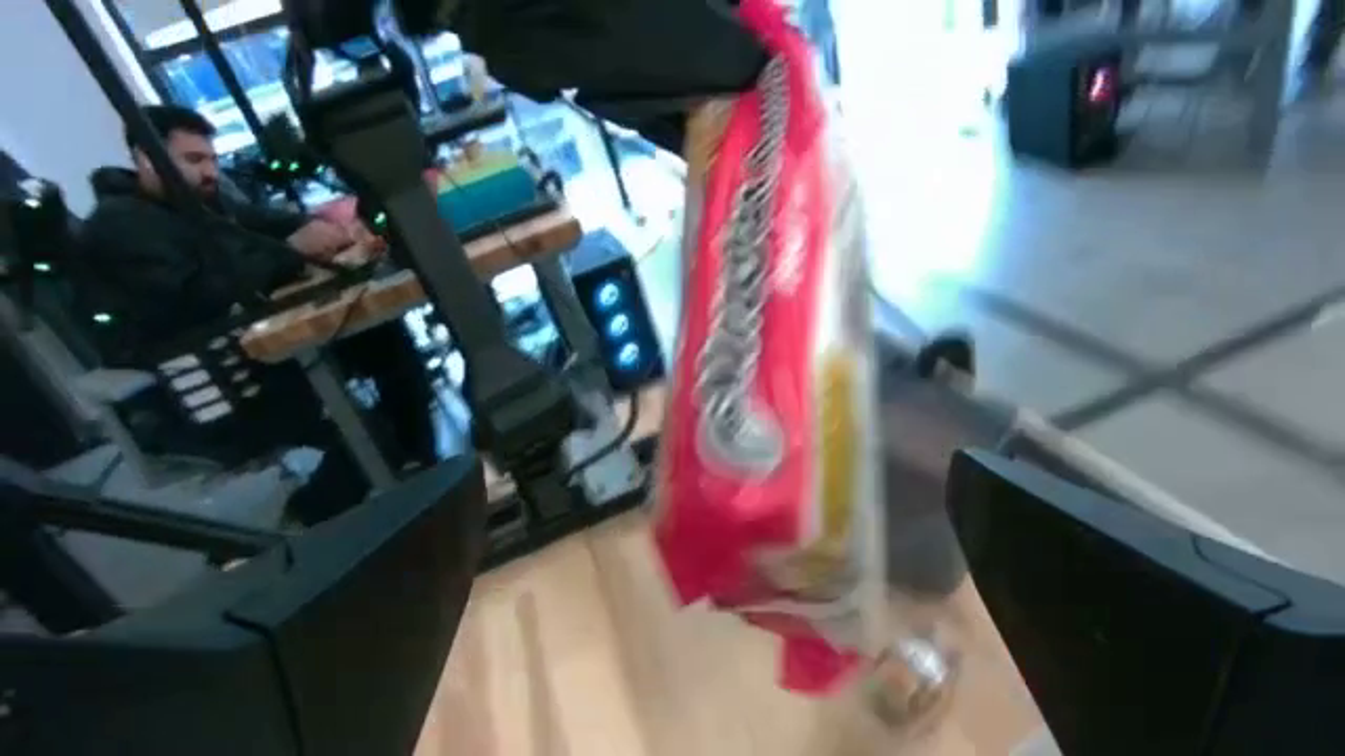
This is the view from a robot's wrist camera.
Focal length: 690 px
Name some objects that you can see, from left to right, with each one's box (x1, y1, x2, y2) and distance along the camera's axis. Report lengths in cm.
wooden desk: [240, 208, 582, 363]; 150.8 cm
wooden desk: [416, 512, 1042, 756]; 51.2 cm
black computer tower: [567, 231, 664, 391]; 246.1 cm
shiny metallic object: [868, 636, 960, 729]; 38.0 cm
black computer tower: [1005, 36, 1122, 170]; 303.2 cm

